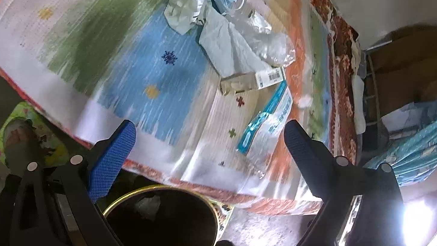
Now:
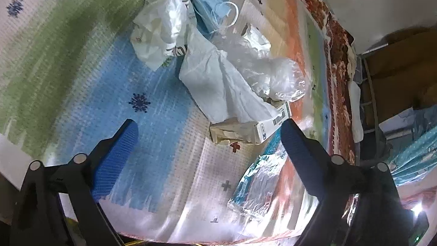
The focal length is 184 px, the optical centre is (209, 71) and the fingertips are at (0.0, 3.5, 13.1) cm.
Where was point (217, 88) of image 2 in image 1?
[227, 48]
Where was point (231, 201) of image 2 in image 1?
[236, 148]
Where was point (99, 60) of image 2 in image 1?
[143, 24]
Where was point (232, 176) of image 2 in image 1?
[238, 126]
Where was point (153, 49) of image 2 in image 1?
[182, 18]
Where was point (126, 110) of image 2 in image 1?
[160, 61]
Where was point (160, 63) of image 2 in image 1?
[185, 31]
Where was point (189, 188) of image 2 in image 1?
[203, 128]
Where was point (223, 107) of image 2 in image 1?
[231, 64]
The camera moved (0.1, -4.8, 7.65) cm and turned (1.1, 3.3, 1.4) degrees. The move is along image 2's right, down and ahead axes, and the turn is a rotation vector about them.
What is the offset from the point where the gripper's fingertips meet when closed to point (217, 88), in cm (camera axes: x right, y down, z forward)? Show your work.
In image 1: (227, 48)
Lens distortion: small
With the camera's turn undone = (227, 48) rotated by (-1.1, -3.3, -1.4) degrees = (216, 51)
Disparity in y = 51 - 88 = -37 px
Pixels from centre = 51 - 71 = -20 px
Depth = (focal length * move down - pixels from centre * move ahead) / disparity = (184 * (-4.8) - (-20) * 7.65) / (-37) = (-883.2 - (-153)) / (-37) = -730.2 / (-37) = 19.7 cm
Right of the camera = (x - centre x) * depth / focal length = (217 - 209) * 19.7 / 184 = 0.9 cm
Down from the camera = (y - centre y) * depth / focal length = (88 - 71) * 19.7 / 184 = 1.8 cm
From the fingertips = (right, down, depth) - fingertips = (0.9, 1.8, 19.7) - (0.0, 3.5, 13.1) = (0.9, -1.7, 6.6) cm
Between the fingers? no
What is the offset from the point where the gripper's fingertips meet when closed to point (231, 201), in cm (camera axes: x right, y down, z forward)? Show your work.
In image 1: (236, 148)
Lens distortion: too large to triangulate
Depth by eye ≈ 20.9 cm
Right of the camera ≈ 3.1 cm
Down from the camera ≈ 18.0 cm
From the fingertips = (right, down, depth) - fingertips = (3.1, 18.0, 20.9) - (0.0, 3.5, 13.1) = (3.1, 14.5, 7.8) cm
Between the fingers? no
